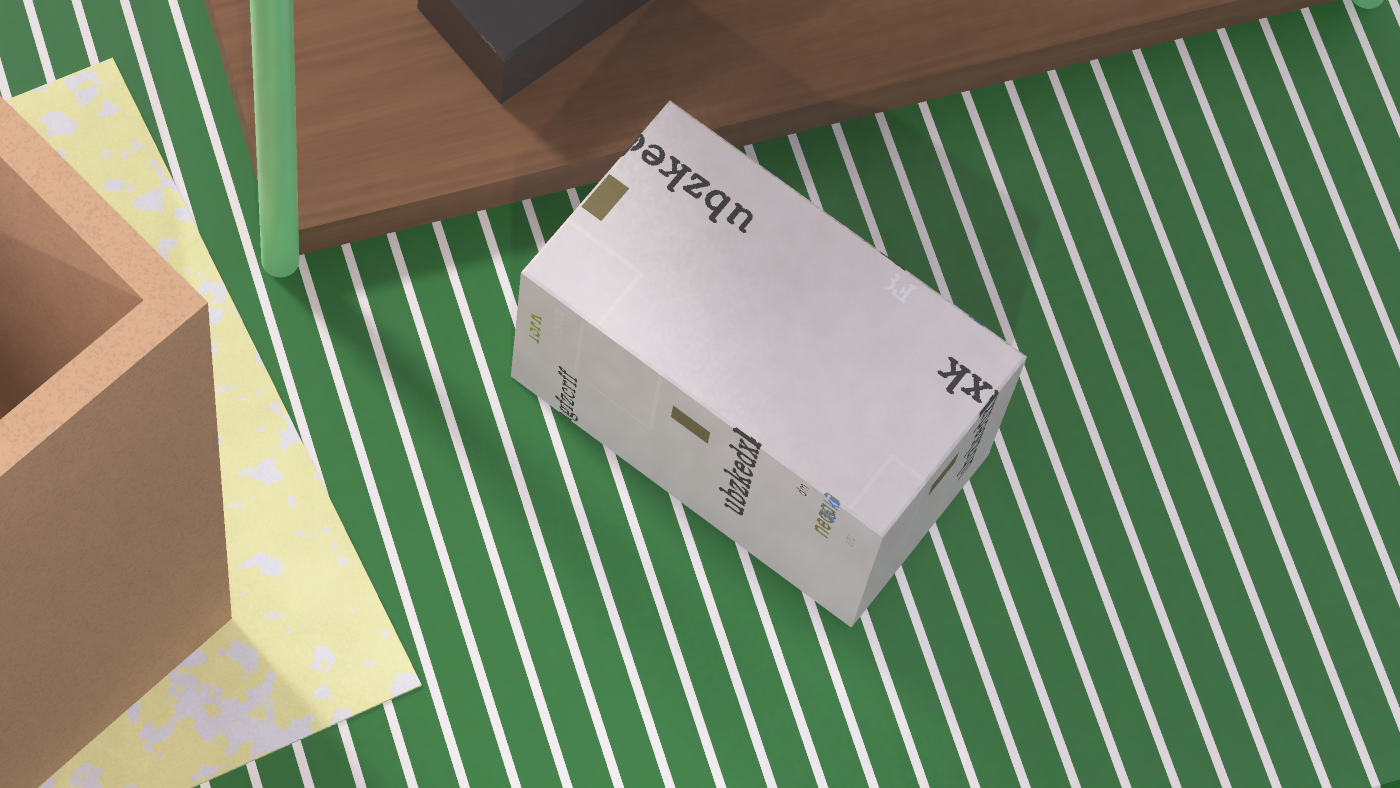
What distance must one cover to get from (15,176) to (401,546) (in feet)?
0.775

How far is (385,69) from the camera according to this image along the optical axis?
1196mm

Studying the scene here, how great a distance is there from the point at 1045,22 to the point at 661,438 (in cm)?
18.0

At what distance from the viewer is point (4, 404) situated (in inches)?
44.60

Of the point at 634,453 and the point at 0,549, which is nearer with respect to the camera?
the point at 0,549

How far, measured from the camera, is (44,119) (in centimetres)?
120.0

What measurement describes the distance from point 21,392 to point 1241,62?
0.377m

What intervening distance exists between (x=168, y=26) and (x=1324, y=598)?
0.370 metres

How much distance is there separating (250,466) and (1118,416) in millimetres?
246

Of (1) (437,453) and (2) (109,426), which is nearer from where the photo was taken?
(2) (109,426)

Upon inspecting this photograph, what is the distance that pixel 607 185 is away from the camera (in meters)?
1.125

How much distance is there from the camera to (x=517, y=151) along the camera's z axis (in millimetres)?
1190

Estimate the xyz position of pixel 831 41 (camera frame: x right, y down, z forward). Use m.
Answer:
(0.038, -0.102, 1.211)

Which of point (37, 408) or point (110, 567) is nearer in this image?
point (37, 408)

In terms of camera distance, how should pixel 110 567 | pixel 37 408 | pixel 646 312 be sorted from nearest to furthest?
pixel 37 408 < pixel 110 567 < pixel 646 312

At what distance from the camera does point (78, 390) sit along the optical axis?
0.935m

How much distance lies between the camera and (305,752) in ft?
3.731

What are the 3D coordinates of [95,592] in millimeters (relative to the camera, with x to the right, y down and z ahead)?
(-150, 49, 1039)

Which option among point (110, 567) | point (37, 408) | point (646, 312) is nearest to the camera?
point (37, 408)

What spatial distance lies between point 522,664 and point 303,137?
164 millimetres

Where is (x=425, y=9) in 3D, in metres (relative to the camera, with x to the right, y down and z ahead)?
(-0.078, -0.110, 1.198)

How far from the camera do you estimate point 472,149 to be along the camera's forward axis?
46.82 inches

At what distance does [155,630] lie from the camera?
3.616 ft
